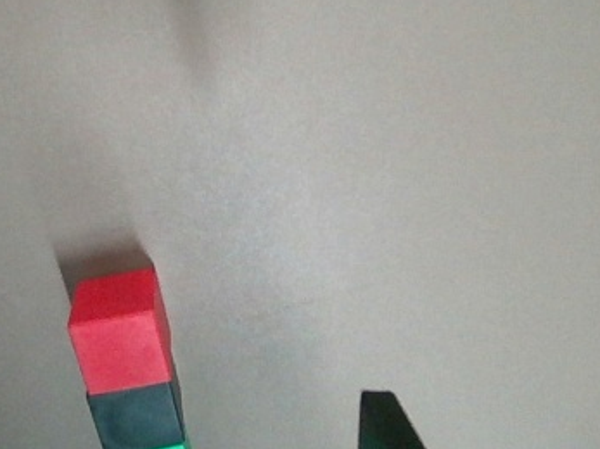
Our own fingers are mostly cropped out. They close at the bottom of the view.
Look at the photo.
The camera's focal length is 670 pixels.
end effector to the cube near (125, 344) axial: 6.5cm
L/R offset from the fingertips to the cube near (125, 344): 1.7cm left
